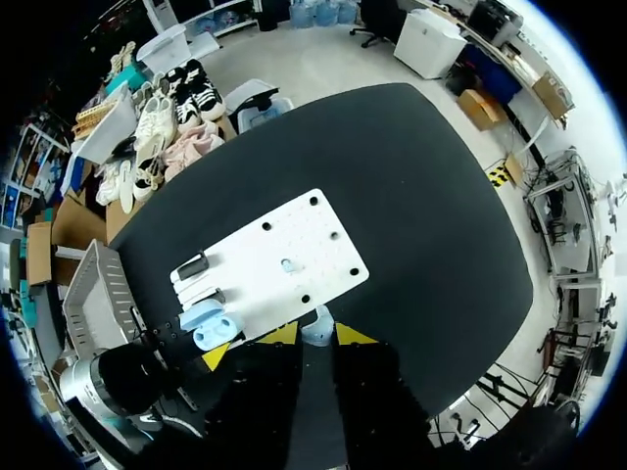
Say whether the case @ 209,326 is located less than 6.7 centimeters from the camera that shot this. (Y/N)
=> N
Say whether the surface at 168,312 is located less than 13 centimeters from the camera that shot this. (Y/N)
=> N
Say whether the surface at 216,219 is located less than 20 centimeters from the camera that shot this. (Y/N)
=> N
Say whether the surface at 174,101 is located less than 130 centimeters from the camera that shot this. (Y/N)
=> Y
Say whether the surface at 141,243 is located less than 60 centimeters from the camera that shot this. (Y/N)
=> Y
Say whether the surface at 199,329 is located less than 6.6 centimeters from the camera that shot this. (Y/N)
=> N
